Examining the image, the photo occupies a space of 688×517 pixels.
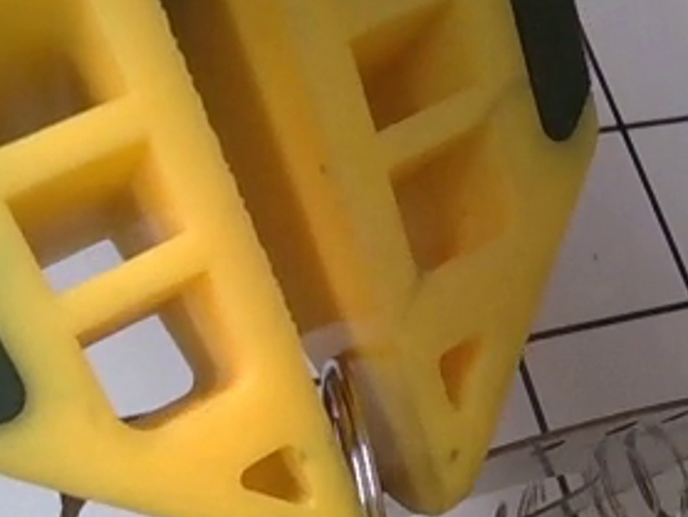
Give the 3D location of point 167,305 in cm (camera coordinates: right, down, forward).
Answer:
(-1.5, 0.4, 8.1)

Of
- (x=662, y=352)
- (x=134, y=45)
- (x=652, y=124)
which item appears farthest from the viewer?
(x=652, y=124)

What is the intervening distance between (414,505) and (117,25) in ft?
0.161

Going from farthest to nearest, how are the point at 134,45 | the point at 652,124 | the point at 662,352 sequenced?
the point at 652,124, the point at 662,352, the point at 134,45

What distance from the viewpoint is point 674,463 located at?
0.425 metres

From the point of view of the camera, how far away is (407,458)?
86 mm

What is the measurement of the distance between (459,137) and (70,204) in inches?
1.23

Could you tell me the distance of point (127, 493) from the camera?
7.4 centimetres

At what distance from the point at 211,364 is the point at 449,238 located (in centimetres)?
2.4

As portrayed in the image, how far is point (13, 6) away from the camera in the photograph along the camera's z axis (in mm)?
66

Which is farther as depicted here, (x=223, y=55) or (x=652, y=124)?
(x=652, y=124)

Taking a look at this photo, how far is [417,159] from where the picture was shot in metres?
0.080

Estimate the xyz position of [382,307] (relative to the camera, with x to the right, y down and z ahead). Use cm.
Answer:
(0.3, 0.4, 7.9)

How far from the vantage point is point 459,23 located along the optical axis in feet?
0.257

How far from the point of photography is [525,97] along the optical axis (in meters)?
0.081

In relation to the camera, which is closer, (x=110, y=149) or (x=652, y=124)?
(x=110, y=149)

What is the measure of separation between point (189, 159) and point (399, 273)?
0.065ft

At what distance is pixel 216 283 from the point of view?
0.241ft

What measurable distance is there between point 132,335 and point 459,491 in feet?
1.083

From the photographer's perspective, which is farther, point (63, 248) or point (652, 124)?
point (652, 124)

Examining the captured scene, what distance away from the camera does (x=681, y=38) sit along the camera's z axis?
1.780ft

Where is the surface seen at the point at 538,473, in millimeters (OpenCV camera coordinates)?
(81, 90, 409)

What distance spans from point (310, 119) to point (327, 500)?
3.1cm
